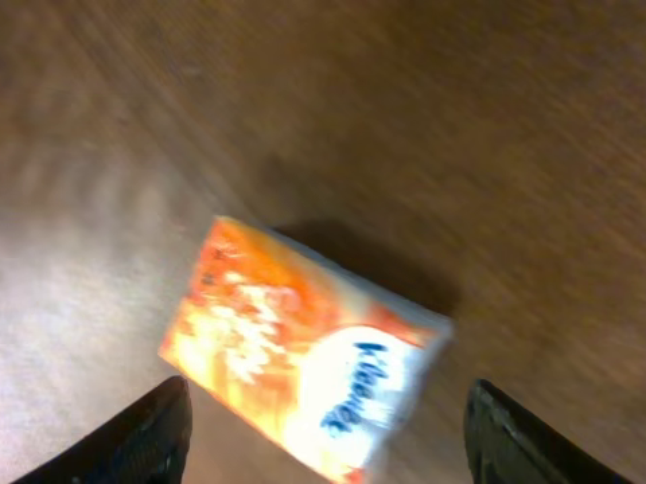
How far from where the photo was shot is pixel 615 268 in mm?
117

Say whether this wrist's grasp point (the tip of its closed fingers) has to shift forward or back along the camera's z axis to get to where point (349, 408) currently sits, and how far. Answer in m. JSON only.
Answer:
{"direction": "forward", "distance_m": 0.018}

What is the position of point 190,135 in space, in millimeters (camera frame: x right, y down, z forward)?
(-54, -44, 178)

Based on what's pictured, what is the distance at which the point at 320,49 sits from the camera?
158 millimetres

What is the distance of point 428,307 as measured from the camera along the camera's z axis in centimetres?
13.6

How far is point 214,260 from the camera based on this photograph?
13.5 cm

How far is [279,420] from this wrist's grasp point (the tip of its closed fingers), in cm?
3.2

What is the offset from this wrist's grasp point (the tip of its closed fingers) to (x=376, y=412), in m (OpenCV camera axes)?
(0.013, 0.009, 0.016)

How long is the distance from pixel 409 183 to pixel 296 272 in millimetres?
49

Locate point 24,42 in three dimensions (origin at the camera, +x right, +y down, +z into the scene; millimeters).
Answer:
(-156, -105, 227)

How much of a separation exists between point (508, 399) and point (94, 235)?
0.591ft

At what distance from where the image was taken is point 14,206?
0.22m

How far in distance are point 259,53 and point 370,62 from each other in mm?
46

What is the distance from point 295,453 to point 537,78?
0.13m

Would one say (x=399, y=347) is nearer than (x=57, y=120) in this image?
Yes

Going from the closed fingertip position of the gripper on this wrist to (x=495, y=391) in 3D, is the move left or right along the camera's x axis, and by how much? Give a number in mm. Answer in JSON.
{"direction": "right", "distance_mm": 33}

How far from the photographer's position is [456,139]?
13.7cm

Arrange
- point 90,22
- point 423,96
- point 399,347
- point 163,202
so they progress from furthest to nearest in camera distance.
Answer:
point 90,22, point 163,202, point 423,96, point 399,347

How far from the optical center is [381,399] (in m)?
0.11

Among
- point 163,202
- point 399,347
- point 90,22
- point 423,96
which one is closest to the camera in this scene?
point 399,347

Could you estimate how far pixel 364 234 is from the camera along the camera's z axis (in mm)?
146

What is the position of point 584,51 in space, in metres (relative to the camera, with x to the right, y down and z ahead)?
(0.076, -0.055, 0.125)

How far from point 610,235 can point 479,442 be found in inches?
2.81

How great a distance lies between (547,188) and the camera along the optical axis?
0.12 meters

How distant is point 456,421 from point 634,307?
5.8cm

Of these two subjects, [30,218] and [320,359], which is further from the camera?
[30,218]

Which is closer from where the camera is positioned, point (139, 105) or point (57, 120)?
point (139, 105)
